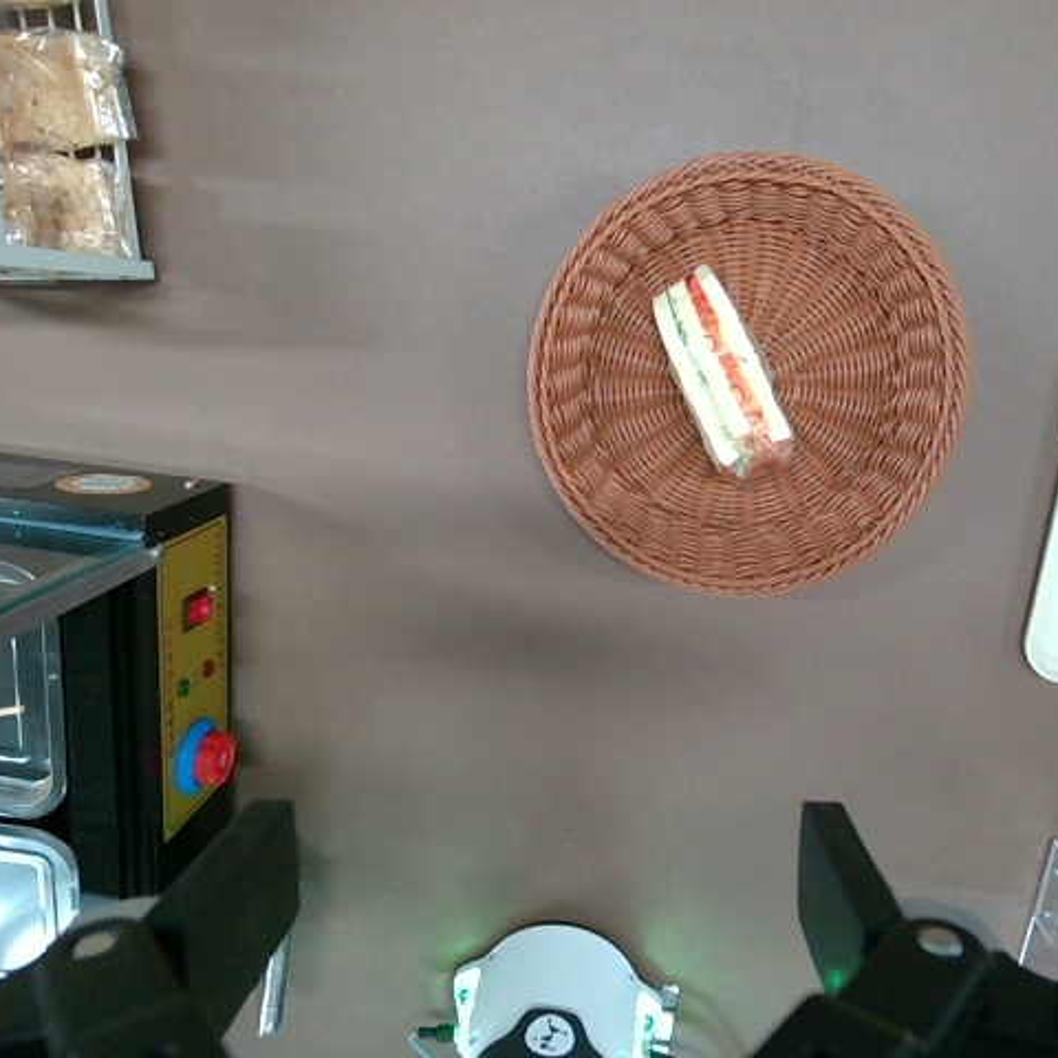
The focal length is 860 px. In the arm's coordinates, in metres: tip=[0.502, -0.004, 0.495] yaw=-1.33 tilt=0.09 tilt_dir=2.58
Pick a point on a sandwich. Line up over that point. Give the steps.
Sandwich: at (724, 375)
Spot straight below the gripper: (642, 460)
Offset right in the image ≈ 0.054 m
Offset up in the image ≈ 0.064 m
Image right, in the arm's axes = (cos(yaw), sin(yaw)) = (cos(-1.33), sin(-1.33)) = (0.238, -0.971)
Image up, in the arm's axes = (-sin(yaw), cos(yaw)) = (0.971, 0.238)
Move = offset right * image right + offset up * image up = 0.054 * (0.238, -0.971) + 0.064 * (0.971, 0.238) = (0.075, -0.037) m
Goal = tip + move = (0.502, -0.004) + (0.075, -0.037) = (0.577, -0.041) m
Distance to move = sqrt(0.075^2 + (-0.037)^2) = 0.084 m
Lined up before moving (within 0.02 m)? 0.084 >= 0.02, so no
